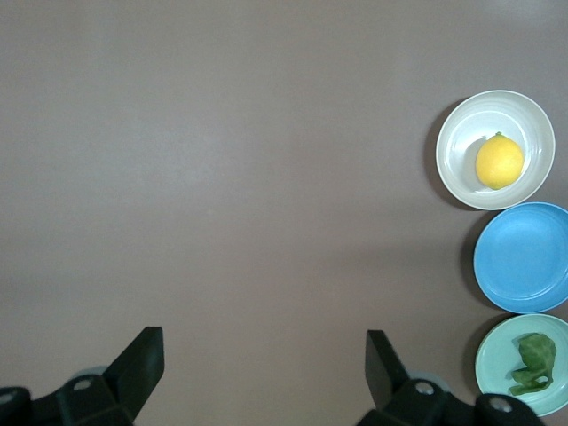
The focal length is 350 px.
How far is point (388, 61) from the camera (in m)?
0.578
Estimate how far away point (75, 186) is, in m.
0.607
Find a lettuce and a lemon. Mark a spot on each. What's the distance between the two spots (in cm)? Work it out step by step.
Lettuce: pixel (534, 362), depth: about 60.7 cm
Lemon: pixel (499, 161), depth: about 53.5 cm
Gap in the image plane: about 36.2 cm
Depth gap = 60.7 - 53.5 = 7.2 cm
Straight-line distance = sqrt(gap in the image plane^2 + depth gap^2) = sqrt(36.2^2 + 7.2^2) = 36.9 cm
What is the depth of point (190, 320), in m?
0.632
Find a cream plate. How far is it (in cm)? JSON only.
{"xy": [461, 143], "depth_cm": 58.7}
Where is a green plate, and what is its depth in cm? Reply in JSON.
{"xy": [493, 356], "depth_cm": 62.7}
